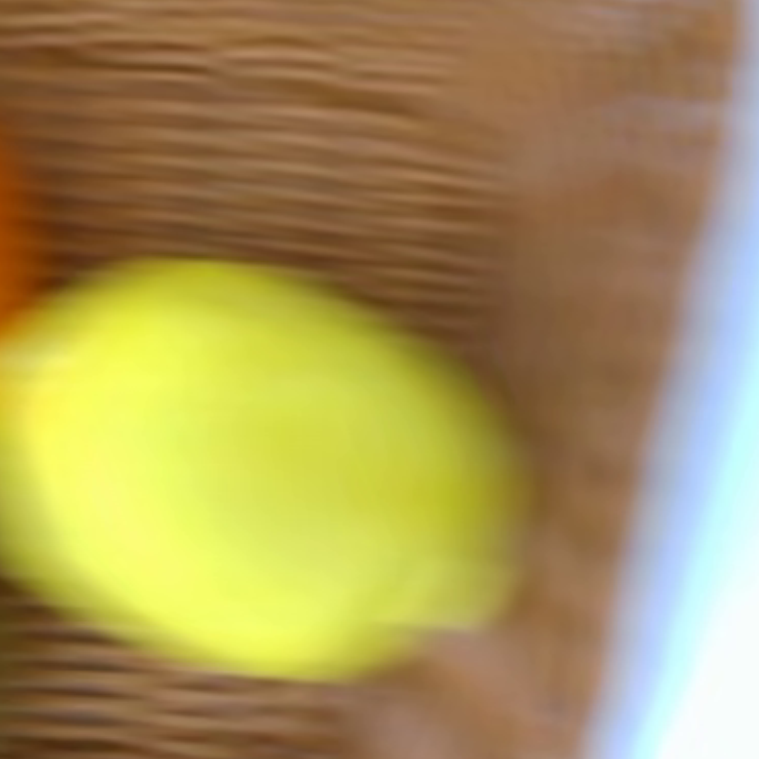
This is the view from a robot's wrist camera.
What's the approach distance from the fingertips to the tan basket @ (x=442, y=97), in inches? Around 6 in
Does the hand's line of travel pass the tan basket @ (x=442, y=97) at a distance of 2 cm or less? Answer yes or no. No
